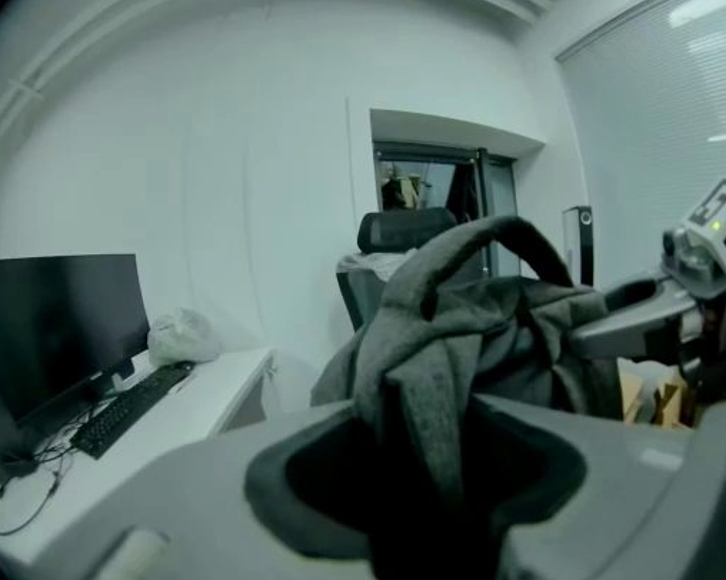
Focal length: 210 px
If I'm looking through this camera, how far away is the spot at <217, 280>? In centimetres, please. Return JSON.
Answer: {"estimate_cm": 88.4}
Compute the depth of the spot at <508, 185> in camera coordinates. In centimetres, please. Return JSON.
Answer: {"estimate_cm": 130.7}
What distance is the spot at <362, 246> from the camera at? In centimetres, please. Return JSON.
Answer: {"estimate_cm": 70.7}
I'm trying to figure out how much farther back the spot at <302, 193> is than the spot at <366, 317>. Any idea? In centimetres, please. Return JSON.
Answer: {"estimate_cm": 13.0}
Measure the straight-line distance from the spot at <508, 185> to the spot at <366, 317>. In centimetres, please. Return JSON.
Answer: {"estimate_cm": 150.9}
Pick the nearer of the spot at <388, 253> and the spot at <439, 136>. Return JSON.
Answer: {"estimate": "spot at <388, 253>"}
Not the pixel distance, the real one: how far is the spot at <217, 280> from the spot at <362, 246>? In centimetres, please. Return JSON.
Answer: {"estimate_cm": 66.3}
